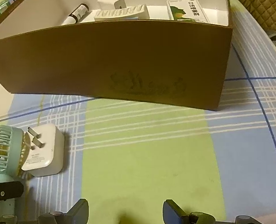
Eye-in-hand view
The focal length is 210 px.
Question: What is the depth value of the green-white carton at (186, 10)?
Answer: 31.8 centimeters

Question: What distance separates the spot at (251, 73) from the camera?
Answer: 26.8 centimeters

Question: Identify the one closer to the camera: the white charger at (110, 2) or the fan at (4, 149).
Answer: the fan

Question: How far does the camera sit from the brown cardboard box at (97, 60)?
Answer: 22.2 centimeters

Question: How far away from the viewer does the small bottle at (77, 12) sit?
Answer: 40.3 centimeters

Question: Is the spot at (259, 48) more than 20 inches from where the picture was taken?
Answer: no

